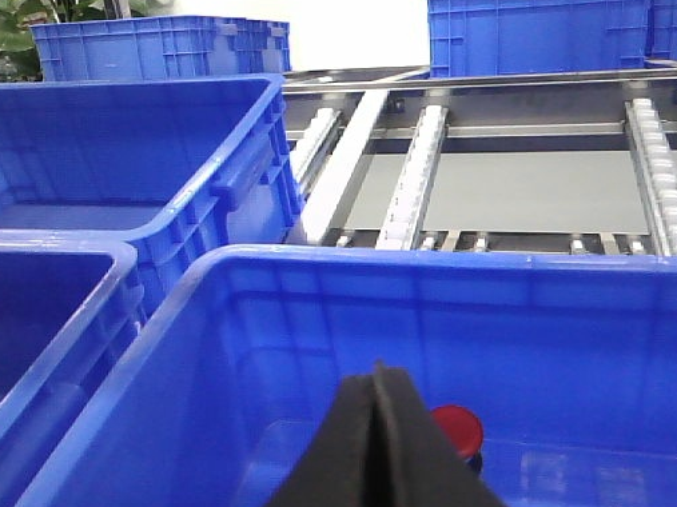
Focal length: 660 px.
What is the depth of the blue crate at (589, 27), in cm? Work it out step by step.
True size ≈ 42.4 cm
Edges: (431, 36), (647, 24)
Size in the image = √((647 − 431)² + (36 − 24)²) = 216 px
Depth = focal length × true size ÷ size in the image = 660 × 42.4 ÷ 216 = 129.6 cm
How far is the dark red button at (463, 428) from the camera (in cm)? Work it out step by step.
True size ≈ 3.2 cm
Edges: (447, 406), (478, 449)
Size in the image = √((478 − 447)² + (449 − 406)²) = 53 px
Depth = focal length × true size ÷ size in the image = 660 × 3.2 ÷ 53 = 39.8 cm
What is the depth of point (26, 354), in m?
0.540
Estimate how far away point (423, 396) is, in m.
0.468
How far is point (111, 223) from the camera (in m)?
0.800
